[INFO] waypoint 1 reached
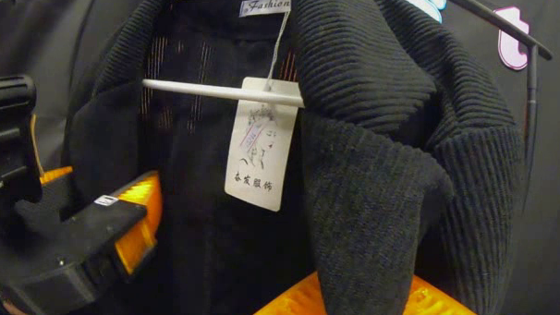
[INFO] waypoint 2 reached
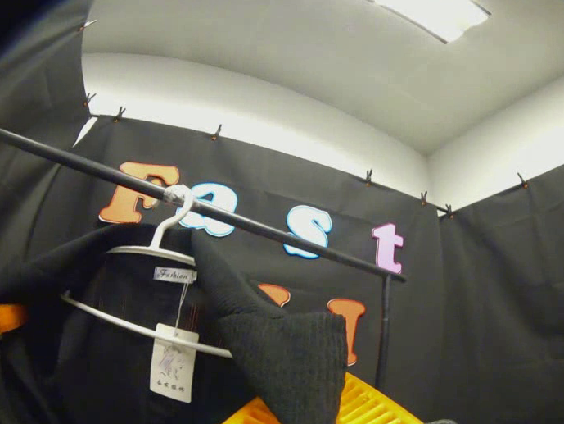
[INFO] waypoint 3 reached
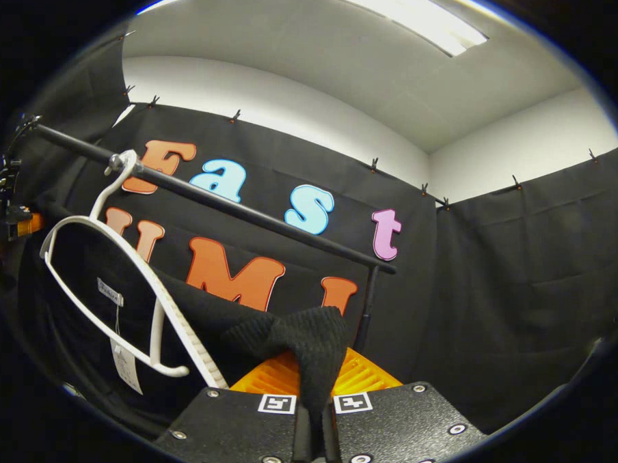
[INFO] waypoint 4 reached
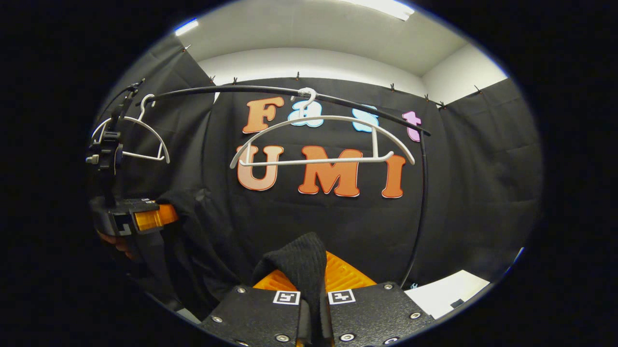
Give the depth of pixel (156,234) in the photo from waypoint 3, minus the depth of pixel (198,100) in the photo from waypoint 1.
511 millimeters.
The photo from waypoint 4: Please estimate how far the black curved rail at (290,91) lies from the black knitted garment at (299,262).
375 millimeters.
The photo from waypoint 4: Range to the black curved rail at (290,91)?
316 millimeters.
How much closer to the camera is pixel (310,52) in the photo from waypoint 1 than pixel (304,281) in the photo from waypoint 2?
912 millimeters.
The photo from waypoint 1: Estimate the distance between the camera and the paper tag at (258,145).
205 millimeters.
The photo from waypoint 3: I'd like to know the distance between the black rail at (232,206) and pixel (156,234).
722 millimeters.
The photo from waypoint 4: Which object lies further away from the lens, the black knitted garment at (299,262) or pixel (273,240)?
Pixel (273,240).
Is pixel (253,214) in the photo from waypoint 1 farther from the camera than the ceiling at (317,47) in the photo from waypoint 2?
No.
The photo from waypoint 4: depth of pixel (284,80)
1051 millimeters.
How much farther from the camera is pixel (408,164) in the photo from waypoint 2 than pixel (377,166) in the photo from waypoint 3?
1102 millimeters.
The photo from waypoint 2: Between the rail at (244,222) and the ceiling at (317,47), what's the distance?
2284 millimeters.
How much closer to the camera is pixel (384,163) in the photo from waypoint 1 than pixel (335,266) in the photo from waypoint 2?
995 millimeters.
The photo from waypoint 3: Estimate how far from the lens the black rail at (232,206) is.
250 millimeters.
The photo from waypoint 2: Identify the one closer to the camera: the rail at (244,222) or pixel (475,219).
The rail at (244,222).
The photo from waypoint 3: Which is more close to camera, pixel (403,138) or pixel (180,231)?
Pixel (180,231).
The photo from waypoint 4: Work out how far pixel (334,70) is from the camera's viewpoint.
1380 millimeters.
